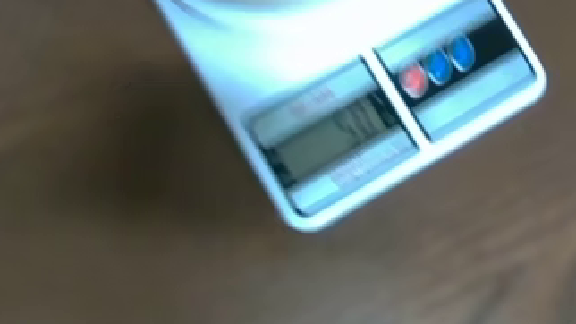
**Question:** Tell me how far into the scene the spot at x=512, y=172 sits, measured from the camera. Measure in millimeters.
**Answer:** 297

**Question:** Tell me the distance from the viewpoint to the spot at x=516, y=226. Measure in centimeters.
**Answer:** 29.0

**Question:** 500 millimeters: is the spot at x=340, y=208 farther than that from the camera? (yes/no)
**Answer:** No

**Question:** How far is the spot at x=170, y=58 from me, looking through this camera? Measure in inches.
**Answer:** 12.4

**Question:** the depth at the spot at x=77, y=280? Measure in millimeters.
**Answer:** 284

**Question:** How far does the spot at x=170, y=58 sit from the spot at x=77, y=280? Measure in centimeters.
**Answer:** 12.3

